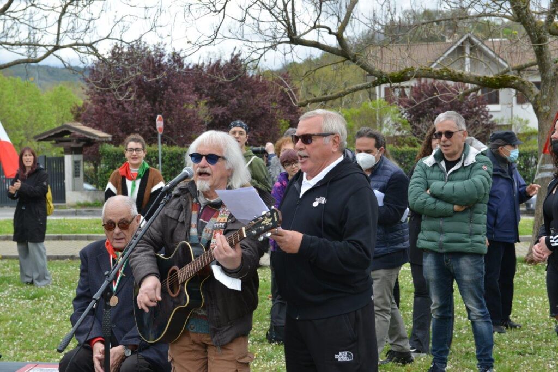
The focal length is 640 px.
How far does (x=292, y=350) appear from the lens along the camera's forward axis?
3750 millimetres

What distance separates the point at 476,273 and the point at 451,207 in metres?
0.59

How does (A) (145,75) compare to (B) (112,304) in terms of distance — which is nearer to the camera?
(B) (112,304)

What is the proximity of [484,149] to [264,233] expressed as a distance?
10.6ft

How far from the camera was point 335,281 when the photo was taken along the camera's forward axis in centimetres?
356

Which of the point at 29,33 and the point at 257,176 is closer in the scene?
the point at 257,176

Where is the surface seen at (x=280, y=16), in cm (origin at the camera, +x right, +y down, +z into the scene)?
(3, -258, 977)

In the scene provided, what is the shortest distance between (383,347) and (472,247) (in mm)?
1651

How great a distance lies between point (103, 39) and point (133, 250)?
11.2 m

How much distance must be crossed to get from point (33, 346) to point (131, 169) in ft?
7.80

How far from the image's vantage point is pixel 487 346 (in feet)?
18.0

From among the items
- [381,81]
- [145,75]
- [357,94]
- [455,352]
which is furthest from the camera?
[145,75]

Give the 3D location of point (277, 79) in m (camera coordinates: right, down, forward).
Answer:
(-0.04, -2.11, 12.77)

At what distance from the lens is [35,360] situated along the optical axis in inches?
254

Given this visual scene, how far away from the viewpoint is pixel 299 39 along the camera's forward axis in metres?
10.2

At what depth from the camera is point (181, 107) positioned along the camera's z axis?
30156 millimetres

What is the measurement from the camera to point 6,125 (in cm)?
4522

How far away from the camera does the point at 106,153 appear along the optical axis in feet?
88.5

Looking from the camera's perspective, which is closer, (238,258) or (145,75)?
(238,258)

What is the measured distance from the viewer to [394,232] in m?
5.84

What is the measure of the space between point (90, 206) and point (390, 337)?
74.2ft

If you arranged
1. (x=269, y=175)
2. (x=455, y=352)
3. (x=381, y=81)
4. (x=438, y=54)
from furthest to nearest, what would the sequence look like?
(x=438, y=54) > (x=381, y=81) > (x=269, y=175) > (x=455, y=352)

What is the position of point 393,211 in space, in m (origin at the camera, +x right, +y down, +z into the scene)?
(1.01, 0.22, 5.68)
